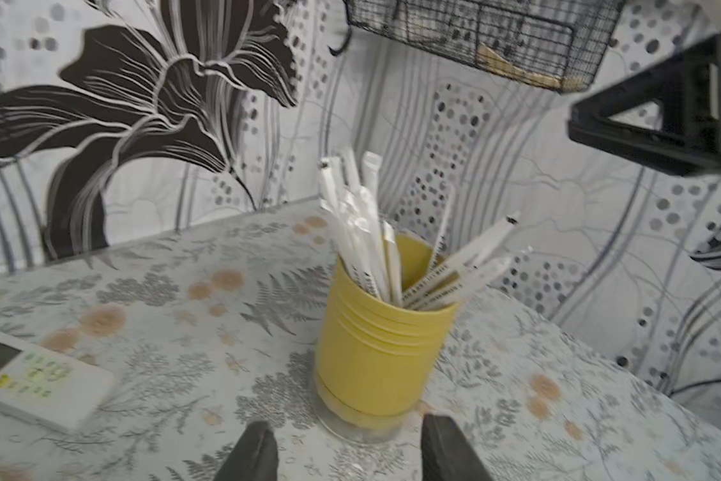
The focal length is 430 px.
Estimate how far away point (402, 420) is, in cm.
39.9
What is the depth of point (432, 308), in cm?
35.9
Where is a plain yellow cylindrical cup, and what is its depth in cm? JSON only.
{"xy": [377, 350], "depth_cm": 34.9}
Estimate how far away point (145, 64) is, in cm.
53.5
